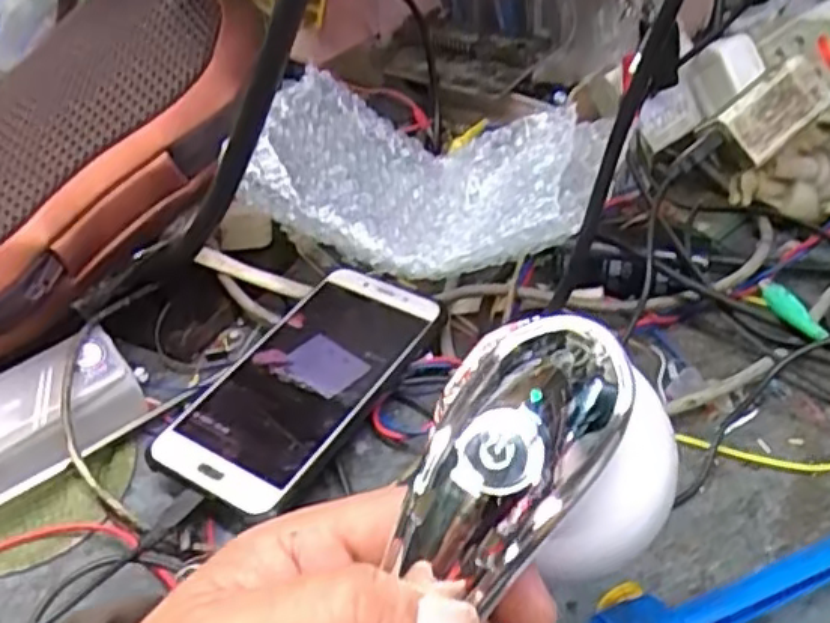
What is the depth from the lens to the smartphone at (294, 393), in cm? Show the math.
Opposite edges: (201, 491), (403, 289)
Actual size across the line of sight ≈ 14.4 cm
Size in the image = √((403 − 201)² + (491 − 289)²) = 286 px
Focal length ≈ 850 px
Distance = focal length × actual size ÷ size in the image = 850 × 14.4 ÷ 286 = 42.8 cm
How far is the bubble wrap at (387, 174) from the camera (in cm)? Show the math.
Opposite edges: (247, 165), (585, 214)
Actual size across the line of sight ≈ 17.1 cm
Size in the image = √((585 − 247)² + (214 − 165)²) = 342 px
Distance = focal length × actual size ÷ size in the image = 850 × 17.1 ÷ 342 = 42.5 cm
